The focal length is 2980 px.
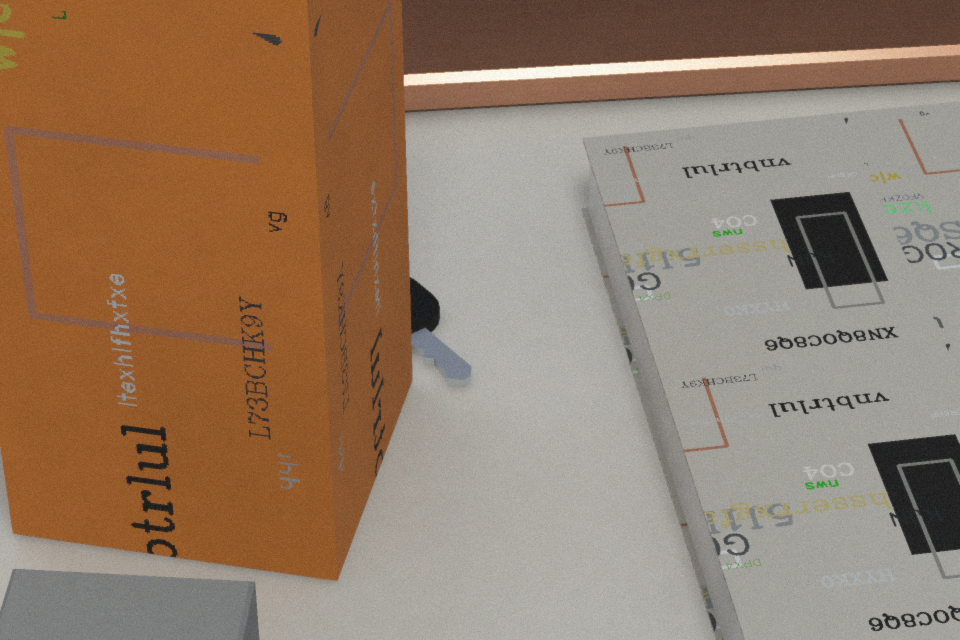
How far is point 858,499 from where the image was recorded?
0.640 meters

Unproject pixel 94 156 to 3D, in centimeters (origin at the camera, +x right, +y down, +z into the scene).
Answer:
(-7.7, -3.3, 59.5)

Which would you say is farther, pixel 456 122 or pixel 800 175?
pixel 456 122

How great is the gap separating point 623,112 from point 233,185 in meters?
0.225

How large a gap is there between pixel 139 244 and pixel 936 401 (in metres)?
0.184

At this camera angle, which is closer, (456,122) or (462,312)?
(462,312)

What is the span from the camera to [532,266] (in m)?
0.743

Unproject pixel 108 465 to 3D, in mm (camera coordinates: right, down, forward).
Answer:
(-81, 32, 647)

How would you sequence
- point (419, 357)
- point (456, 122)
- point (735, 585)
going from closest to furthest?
point (735, 585), point (419, 357), point (456, 122)

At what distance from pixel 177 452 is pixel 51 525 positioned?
0.041 m

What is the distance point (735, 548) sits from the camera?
0.628 m

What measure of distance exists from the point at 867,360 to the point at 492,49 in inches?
6.70

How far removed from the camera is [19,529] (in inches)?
26.17

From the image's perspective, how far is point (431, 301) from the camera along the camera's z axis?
72.7cm

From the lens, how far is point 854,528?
2.074 ft

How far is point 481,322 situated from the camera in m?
0.726

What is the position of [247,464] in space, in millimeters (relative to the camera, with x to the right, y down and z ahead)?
(-50, 31, 637)

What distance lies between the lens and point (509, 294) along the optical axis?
2.410 ft

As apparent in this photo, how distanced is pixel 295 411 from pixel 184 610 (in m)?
0.063

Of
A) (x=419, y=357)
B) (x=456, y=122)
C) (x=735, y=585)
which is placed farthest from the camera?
(x=456, y=122)

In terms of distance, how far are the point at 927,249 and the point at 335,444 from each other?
163 millimetres

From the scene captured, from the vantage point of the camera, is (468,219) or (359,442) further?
(468,219)

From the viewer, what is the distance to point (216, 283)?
1.995 feet
